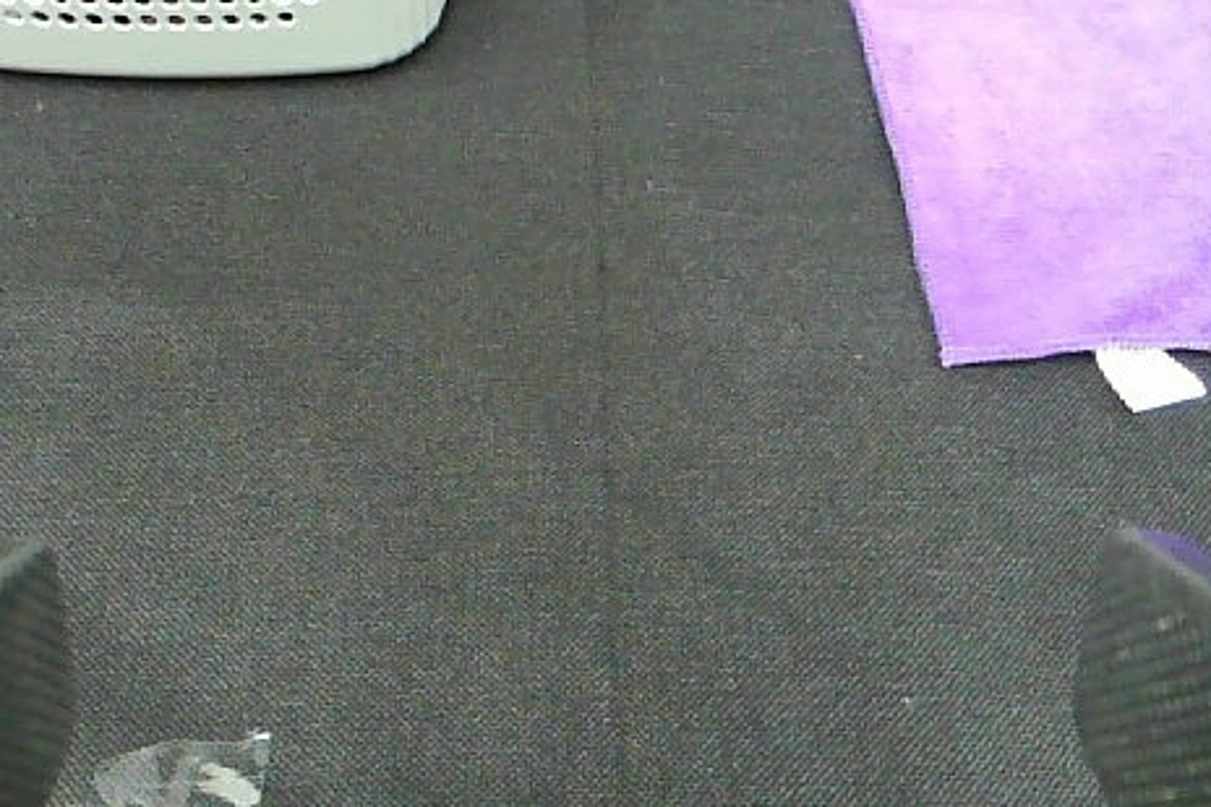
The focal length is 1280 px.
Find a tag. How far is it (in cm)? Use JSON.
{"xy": [1147, 374], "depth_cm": 40.5}
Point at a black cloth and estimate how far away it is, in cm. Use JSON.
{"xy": [473, 413], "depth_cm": 39.2}
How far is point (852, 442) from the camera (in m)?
0.387
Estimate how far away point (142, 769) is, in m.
0.325
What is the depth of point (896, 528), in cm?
36.9
